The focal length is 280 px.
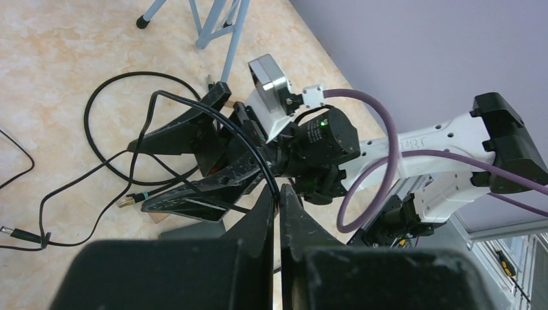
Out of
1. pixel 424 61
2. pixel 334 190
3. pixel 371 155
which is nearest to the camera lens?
pixel 371 155

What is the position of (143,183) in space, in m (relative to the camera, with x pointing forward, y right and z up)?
(0.444, -0.216, -0.045)

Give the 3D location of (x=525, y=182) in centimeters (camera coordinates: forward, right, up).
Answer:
(31.3, 28.0, -3.1)

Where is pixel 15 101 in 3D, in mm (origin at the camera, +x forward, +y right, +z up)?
(404, -384, 78)

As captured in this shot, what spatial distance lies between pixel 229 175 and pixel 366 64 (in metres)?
0.77

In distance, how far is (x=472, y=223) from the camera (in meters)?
0.86

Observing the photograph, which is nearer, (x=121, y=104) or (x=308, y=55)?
(x=121, y=104)

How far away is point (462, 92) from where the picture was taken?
0.75 m

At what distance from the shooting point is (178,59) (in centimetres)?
58.3

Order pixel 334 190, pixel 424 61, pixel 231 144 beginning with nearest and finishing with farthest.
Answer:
pixel 231 144 → pixel 334 190 → pixel 424 61

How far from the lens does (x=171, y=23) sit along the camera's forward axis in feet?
2.00

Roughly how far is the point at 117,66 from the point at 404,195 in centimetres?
76.6

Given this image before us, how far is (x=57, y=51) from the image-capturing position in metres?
0.46

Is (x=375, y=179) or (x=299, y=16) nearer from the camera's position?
(x=375, y=179)

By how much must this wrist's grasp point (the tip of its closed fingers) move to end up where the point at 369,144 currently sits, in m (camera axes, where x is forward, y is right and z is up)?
(0.226, 0.122, 0.034)

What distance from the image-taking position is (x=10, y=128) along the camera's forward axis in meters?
0.39

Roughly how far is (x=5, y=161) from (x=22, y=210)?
0.237ft

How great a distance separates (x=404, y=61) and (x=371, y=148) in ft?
1.88

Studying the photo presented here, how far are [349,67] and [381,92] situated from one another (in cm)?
13.7

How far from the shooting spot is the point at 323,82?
810 millimetres

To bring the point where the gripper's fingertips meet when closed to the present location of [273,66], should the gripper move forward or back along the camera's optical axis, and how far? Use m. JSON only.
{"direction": "forward", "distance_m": 0.107}

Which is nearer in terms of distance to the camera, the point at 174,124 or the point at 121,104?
the point at 174,124

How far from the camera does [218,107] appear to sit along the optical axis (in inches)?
12.19

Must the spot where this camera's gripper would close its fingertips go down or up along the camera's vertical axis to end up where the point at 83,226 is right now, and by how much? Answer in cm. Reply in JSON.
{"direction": "down", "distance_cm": 8.1}

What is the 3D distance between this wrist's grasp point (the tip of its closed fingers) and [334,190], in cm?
25.2

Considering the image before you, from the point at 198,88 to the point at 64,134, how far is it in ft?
0.82

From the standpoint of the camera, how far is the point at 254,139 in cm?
27.6
